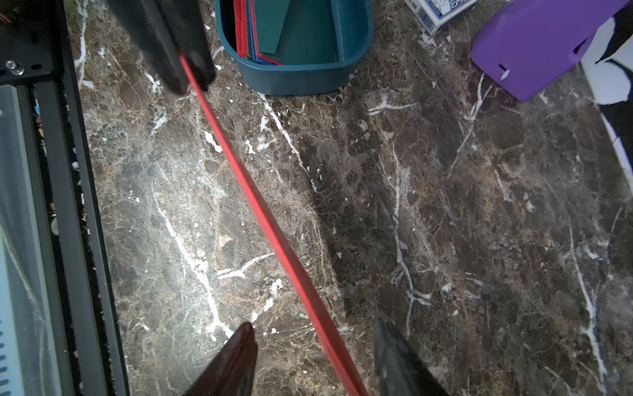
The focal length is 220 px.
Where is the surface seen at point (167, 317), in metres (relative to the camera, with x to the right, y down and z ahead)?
(-0.164, 0.119, 0.248)

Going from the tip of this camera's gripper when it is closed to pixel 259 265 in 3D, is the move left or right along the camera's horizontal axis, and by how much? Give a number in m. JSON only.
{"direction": "left", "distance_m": 0.064}

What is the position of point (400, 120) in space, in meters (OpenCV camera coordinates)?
(0.120, -0.107, 0.305)

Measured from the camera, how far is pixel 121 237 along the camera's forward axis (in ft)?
0.829

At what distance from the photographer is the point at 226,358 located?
0.230 ft

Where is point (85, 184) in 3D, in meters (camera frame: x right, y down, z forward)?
(-0.263, -0.021, 0.255)

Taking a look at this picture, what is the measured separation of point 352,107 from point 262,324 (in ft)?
0.915

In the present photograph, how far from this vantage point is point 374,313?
27.2 centimetres

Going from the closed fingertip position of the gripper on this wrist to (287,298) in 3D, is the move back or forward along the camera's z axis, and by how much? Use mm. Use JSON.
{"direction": "forward", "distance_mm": 169}

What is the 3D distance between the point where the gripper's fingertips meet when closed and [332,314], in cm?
18.8

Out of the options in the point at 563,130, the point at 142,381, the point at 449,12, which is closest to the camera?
the point at 142,381

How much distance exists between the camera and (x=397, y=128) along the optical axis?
0.303 metres

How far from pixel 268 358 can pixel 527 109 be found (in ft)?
1.572

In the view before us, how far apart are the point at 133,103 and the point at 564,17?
0.502 metres

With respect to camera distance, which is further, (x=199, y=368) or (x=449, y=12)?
(x=449, y=12)

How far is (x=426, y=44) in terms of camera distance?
32.3 cm

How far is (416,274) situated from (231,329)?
0.233 m

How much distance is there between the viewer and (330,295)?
0.882ft

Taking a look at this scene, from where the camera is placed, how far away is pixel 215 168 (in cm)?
27.2

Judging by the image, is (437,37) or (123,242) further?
(437,37)

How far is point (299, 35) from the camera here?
0.806 ft

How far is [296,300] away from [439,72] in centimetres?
35.4

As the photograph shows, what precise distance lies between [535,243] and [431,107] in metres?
0.226

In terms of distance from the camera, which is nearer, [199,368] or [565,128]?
[199,368]

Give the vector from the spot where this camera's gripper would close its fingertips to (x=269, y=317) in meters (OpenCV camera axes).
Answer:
(-0.052, 0.073, 0.164)

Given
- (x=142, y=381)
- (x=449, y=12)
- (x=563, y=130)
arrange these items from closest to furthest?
(x=142, y=381), (x=449, y=12), (x=563, y=130)

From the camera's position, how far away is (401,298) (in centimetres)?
27.8
